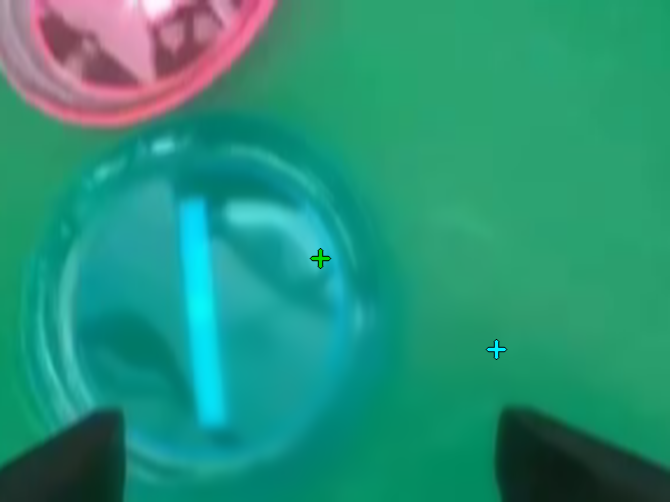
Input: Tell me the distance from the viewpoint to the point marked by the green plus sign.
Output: About 294 mm
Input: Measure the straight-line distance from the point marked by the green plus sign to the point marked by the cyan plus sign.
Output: About 73 mm
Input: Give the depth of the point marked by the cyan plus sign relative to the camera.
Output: About 270 mm
